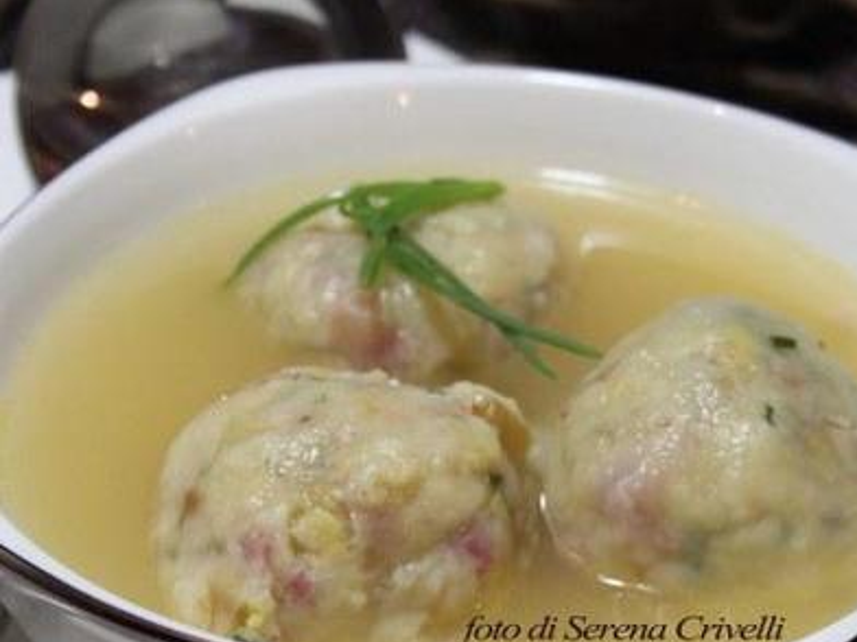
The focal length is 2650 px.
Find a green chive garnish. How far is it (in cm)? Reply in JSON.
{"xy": [416, 256], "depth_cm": 40.7}
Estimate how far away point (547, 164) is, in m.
0.455
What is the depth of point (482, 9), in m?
0.569
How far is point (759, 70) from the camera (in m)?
0.556
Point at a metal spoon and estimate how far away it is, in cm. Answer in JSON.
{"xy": [184, 12], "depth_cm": 50.4}
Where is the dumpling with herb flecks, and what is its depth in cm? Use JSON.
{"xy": [342, 507], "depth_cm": 35.8}
